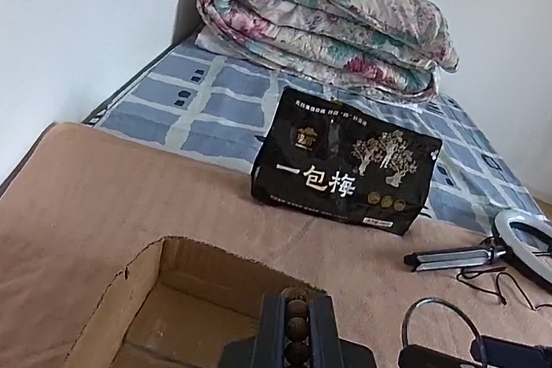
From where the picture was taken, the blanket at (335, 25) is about 108 cm away.
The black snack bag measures 15 cm across.
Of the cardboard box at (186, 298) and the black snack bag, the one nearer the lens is the cardboard box.
